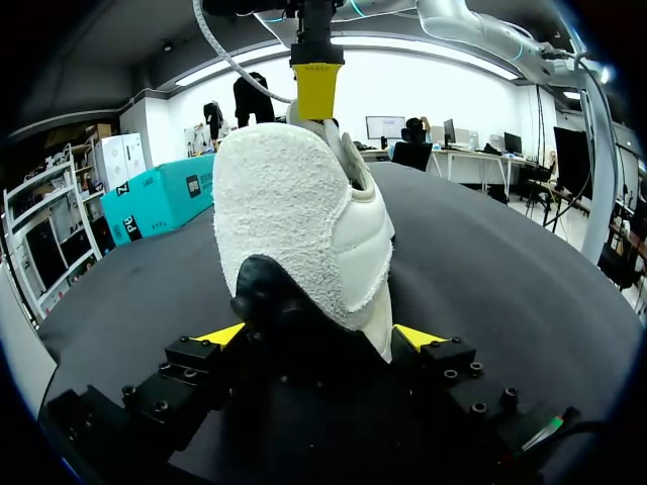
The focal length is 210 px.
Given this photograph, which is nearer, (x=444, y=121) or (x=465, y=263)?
(x=465, y=263)

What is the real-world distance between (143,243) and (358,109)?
10.516 ft

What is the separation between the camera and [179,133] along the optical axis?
108.04 inches

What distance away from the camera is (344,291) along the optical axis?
80mm

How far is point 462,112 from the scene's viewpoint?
2.54 metres

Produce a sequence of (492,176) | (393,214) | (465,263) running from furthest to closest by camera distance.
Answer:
(492,176) → (393,214) → (465,263)

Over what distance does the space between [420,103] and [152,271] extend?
373.2 centimetres

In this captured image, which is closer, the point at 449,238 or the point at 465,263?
the point at 465,263

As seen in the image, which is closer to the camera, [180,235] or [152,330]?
[152,330]

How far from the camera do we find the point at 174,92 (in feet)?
7.69

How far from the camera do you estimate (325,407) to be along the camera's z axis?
7.0 cm

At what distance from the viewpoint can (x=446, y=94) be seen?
2.42m

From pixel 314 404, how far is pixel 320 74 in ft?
0.51

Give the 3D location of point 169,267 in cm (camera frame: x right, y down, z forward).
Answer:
(-21.0, 2.7, 24.0)

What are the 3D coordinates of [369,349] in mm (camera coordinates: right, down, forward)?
(18, 38, 72)

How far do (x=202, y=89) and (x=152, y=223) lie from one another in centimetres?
368.3

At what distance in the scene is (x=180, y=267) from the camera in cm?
23.6

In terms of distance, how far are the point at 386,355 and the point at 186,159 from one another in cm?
58.2

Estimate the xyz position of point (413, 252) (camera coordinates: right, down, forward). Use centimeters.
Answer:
(9.2, 0.4, 19.9)

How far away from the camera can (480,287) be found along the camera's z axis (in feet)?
0.45

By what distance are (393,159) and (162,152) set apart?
353.6 centimetres

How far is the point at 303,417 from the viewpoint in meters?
0.08

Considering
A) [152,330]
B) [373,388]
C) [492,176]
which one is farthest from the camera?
[492,176]
